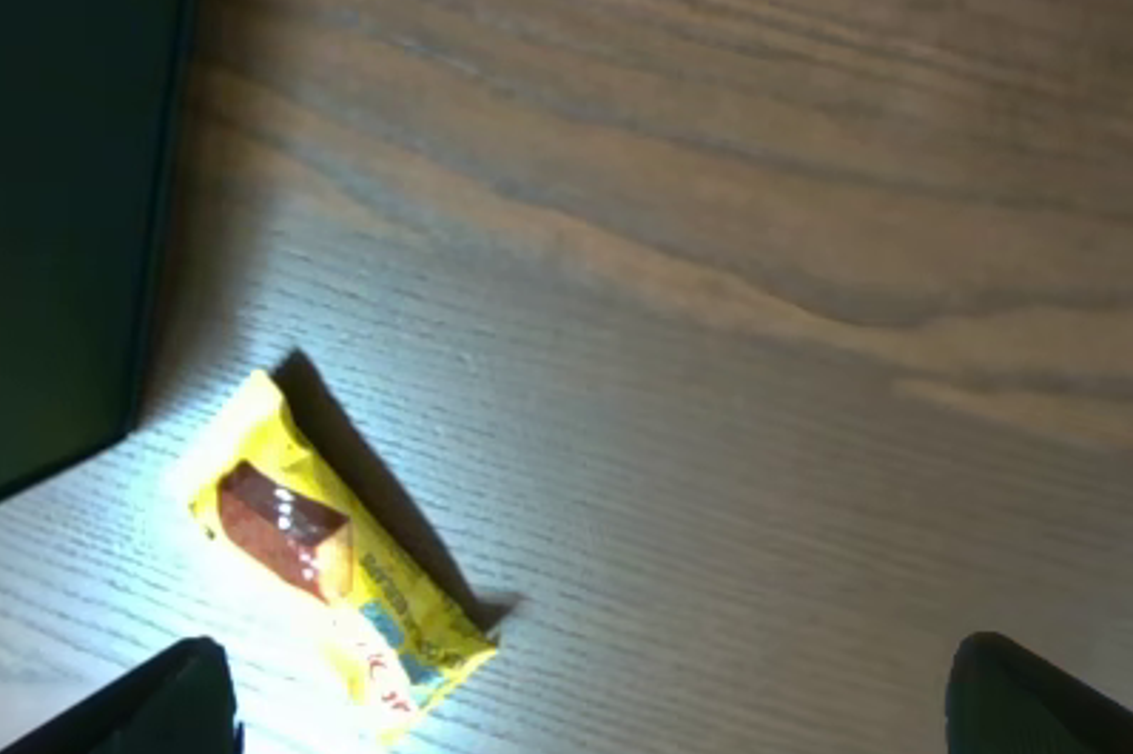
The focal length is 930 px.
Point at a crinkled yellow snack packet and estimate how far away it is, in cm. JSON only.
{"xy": [274, 505], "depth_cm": 27.0}
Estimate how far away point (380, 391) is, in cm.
28.0
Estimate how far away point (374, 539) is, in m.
0.274
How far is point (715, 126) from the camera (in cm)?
25.2
